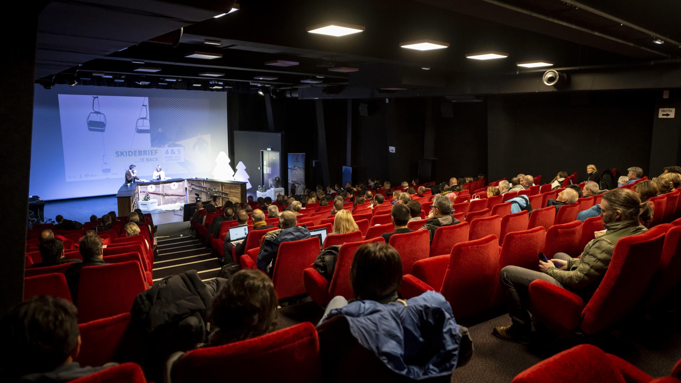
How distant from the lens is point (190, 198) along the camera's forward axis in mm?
17391

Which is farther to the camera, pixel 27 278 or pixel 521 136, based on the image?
pixel 521 136

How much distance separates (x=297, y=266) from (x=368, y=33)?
4.52m

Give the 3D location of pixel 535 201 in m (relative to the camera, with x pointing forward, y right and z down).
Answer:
(6.79, 3.10, 0.16)

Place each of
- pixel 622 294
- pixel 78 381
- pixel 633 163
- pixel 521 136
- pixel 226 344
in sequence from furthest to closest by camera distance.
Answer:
1. pixel 521 136
2. pixel 633 163
3. pixel 622 294
4. pixel 226 344
5. pixel 78 381

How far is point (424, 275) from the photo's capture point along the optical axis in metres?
3.09

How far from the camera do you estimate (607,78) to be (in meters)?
9.23

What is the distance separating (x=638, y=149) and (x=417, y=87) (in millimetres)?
5655

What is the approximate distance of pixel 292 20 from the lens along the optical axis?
19.3ft

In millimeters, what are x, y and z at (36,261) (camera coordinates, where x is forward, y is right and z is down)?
(5238, -3747, 862)

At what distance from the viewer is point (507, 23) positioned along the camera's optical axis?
4.75m

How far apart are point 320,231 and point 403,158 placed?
10.9 m

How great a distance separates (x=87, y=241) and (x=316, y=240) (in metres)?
1.95

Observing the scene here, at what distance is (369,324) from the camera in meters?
1.67

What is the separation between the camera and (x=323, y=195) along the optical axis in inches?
509

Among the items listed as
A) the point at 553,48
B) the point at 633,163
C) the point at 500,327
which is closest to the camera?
the point at 500,327

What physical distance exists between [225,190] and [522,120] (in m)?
10.7

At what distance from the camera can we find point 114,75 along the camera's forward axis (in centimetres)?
1327

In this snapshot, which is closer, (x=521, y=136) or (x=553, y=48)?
(x=553, y=48)

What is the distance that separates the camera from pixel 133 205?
48.6 feet

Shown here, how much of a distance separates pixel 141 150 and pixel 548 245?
52.6ft

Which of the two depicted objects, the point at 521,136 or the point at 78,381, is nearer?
the point at 78,381

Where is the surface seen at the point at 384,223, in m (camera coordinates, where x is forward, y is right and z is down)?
(5.42, 0.56, 0.41)
